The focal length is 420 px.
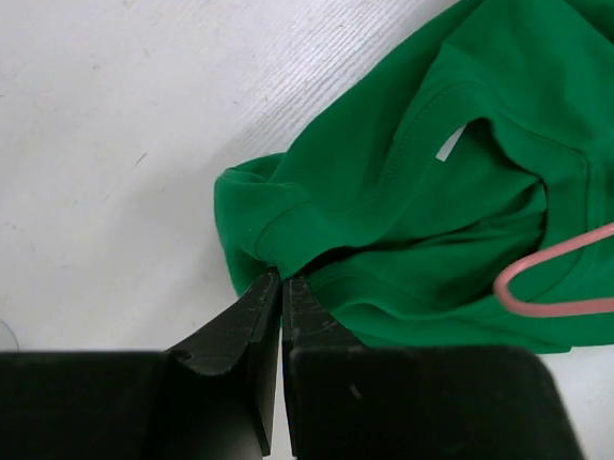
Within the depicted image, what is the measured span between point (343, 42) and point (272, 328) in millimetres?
221

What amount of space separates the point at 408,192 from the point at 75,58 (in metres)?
0.230

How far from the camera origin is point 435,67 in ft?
0.687

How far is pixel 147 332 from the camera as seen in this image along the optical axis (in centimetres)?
28.2

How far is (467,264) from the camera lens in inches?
9.04

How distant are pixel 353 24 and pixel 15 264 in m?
0.277

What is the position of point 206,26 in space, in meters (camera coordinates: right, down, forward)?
(-0.065, -0.132, 0.269)

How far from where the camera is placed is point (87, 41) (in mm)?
267

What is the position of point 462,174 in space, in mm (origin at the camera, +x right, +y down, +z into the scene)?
(85, -30, 229)

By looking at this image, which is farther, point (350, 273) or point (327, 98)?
point (327, 98)

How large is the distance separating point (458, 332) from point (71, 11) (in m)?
0.313

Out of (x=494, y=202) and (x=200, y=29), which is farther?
(x=200, y=29)

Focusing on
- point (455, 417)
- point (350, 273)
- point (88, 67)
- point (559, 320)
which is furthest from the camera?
point (88, 67)

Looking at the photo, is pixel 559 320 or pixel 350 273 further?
pixel 559 320

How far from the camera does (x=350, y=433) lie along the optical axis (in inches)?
1.17

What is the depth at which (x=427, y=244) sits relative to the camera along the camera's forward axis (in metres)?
0.230

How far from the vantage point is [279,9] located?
0.271 meters

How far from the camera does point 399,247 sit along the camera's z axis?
230mm

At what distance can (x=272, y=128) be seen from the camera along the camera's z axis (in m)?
0.276

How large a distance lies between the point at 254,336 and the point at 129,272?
0.726ft

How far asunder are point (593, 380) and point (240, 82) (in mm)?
321

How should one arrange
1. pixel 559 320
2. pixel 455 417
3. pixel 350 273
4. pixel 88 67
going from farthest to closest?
pixel 88 67
pixel 559 320
pixel 350 273
pixel 455 417

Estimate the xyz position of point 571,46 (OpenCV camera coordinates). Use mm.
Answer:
(143, -99, 228)
